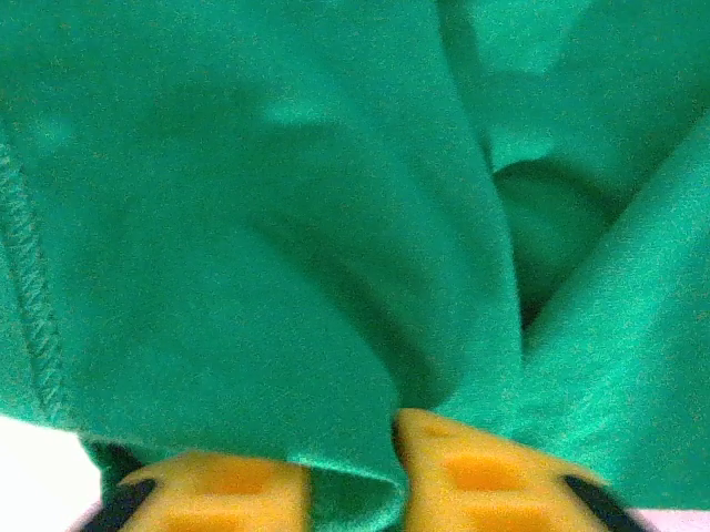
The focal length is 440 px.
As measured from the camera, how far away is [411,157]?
100mm

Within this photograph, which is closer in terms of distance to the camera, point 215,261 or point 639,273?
point 215,261

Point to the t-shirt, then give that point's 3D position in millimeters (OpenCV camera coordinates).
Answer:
(243, 223), at (-22, -9, 89)

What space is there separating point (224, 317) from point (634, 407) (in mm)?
110

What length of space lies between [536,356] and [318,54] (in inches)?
3.48

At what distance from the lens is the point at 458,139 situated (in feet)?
0.337

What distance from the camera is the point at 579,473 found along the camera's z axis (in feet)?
0.209

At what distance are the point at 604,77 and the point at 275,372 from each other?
0.112 m

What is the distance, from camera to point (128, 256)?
0.080 meters

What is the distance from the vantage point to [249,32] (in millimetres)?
92

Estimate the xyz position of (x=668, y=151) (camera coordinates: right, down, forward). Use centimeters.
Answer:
(8.4, -3.1, 11.4)

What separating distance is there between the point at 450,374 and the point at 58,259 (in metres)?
0.080

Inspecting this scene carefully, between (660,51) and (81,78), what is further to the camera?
(660,51)

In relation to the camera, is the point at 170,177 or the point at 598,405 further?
the point at 598,405

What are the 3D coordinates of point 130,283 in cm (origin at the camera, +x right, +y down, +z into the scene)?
(-3.9, 0.3, 7.7)

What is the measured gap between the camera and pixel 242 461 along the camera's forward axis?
71 mm

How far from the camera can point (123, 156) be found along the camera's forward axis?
8.8 cm

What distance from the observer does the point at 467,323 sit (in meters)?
0.098
